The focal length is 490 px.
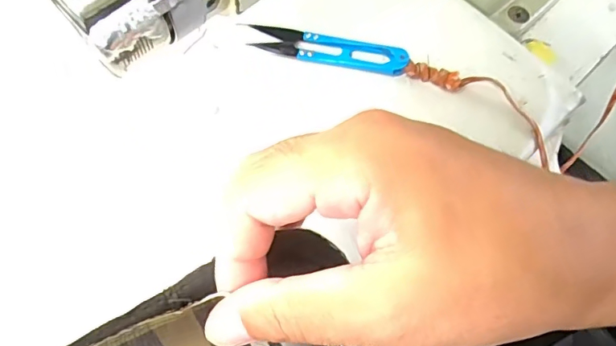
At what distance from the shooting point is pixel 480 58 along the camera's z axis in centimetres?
31.7

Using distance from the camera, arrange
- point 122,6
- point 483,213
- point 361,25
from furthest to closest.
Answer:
point 361,25, point 122,6, point 483,213

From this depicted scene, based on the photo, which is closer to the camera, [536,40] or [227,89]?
[227,89]

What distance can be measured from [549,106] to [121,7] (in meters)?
0.26

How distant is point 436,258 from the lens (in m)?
0.14

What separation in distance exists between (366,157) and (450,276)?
0.132 feet

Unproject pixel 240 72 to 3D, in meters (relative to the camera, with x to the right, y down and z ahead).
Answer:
(-0.043, -0.064, 0.311)

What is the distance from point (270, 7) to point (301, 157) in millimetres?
230

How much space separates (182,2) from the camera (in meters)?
0.18

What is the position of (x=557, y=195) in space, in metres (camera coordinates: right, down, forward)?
(0.073, 0.006, 0.145)

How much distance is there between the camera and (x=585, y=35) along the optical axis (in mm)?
365

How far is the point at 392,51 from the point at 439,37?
3.7 centimetres

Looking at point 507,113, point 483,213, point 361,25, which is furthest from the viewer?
point 361,25

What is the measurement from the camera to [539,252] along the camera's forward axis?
0.448 ft

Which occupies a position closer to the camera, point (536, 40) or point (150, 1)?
point (150, 1)

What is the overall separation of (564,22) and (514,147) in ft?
0.44

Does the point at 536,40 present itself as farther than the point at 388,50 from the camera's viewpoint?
Yes

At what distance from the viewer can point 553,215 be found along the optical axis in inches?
5.55

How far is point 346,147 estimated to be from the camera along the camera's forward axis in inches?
5.62

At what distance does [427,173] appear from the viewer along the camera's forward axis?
137 mm

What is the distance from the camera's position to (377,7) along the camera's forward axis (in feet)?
1.13

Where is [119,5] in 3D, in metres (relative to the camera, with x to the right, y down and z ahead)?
(-0.064, -0.056, 0.166)
